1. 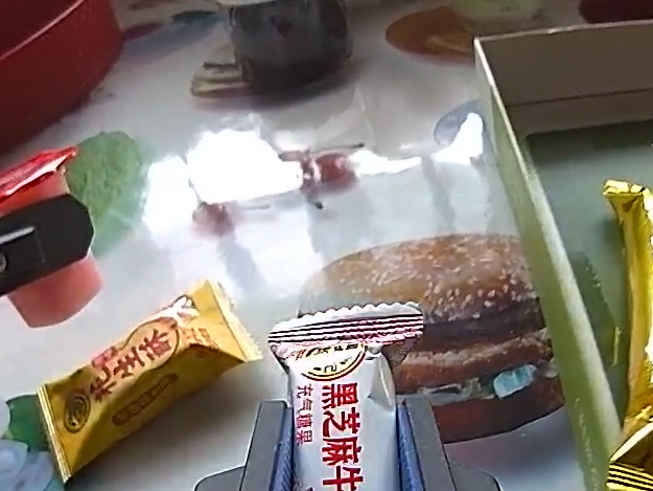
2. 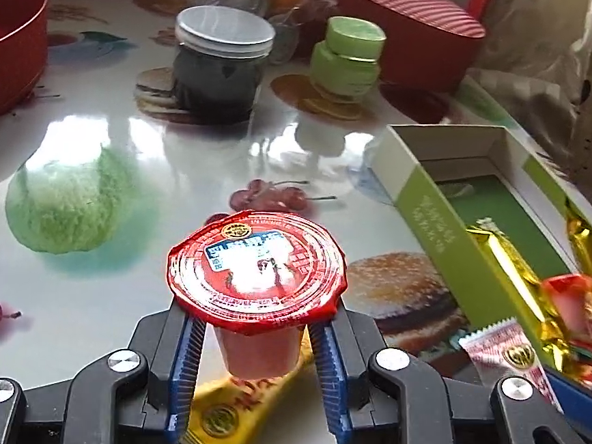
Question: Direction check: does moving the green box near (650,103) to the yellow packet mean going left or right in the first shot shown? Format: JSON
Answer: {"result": "left"}

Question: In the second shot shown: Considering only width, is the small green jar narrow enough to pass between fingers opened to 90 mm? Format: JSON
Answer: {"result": true}

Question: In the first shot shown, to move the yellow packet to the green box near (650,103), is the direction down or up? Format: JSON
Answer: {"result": "up"}

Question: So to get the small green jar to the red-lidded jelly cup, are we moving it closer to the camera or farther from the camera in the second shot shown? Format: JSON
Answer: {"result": "closer"}

